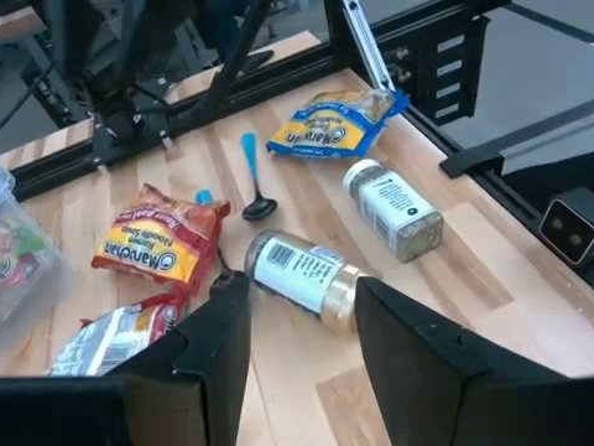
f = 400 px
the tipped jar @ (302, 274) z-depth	32.9 cm
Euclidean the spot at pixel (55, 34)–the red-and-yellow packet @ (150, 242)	21.1 cm
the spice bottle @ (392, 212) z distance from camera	37.1 cm
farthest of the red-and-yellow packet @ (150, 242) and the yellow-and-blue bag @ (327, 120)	The yellow-and-blue bag
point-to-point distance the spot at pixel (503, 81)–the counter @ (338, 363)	204.2 cm
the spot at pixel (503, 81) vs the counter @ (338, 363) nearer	The counter @ (338, 363)
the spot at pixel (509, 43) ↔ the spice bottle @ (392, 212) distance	225.8 cm
